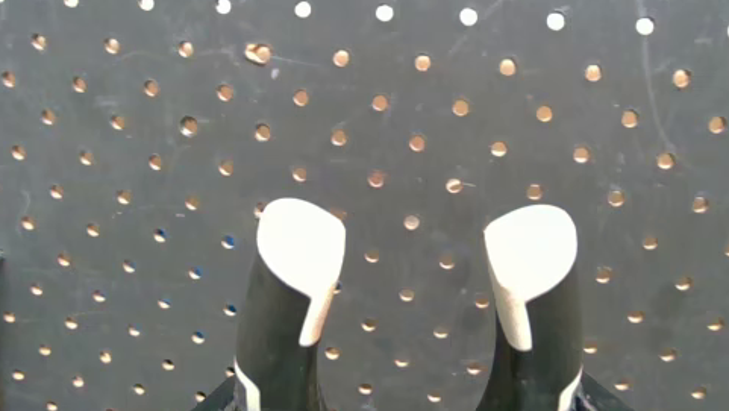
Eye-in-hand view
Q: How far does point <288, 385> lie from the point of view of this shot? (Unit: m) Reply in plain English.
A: The distance between the lens and point <288, 385> is 0.073 metres.
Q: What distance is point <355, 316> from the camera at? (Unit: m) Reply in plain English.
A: The z-distance from the camera to point <355, 316> is 0.178 metres.
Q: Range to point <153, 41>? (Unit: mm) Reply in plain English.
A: Point <153, 41> appears at a camera distance of 168 millimetres.
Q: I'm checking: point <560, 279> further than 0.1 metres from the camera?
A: No.
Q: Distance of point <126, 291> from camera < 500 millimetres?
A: Yes.
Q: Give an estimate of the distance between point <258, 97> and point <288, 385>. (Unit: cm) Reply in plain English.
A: A straight line from point <258, 97> to point <288, 385> would be 11.5 centimetres long.
